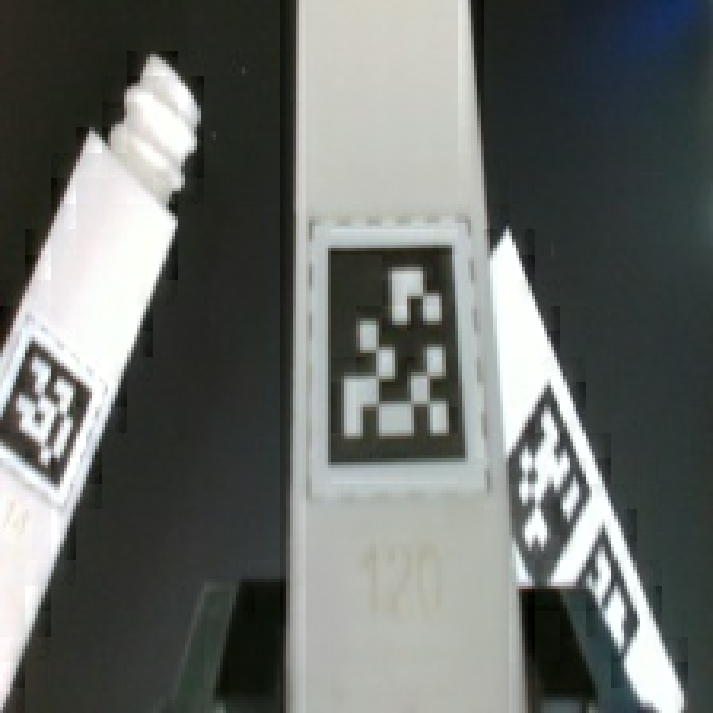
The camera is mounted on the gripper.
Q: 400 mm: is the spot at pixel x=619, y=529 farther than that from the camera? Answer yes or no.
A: no
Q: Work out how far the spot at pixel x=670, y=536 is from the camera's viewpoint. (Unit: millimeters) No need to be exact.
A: 309 mm
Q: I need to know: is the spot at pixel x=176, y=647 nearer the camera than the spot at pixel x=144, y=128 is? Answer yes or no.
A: no
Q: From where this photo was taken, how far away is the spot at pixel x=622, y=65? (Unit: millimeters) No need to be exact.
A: 293 mm
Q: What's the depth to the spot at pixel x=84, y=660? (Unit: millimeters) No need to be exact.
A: 188 mm
